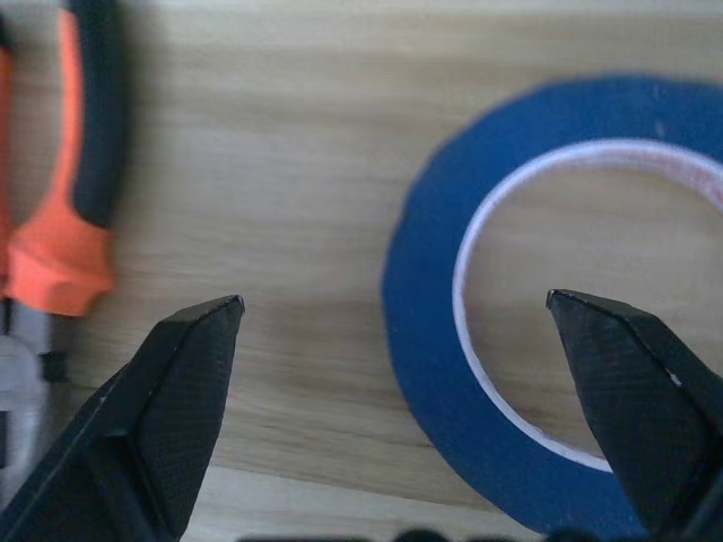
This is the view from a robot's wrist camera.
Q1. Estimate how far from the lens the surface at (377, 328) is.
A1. Around 119 mm.

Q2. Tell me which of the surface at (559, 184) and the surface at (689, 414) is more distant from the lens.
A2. The surface at (559, 184).

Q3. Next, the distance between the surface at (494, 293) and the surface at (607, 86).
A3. Around 63 mm.

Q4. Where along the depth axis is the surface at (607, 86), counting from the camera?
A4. Around 117 mm.

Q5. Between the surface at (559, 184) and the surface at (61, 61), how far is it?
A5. Around 157 mm.

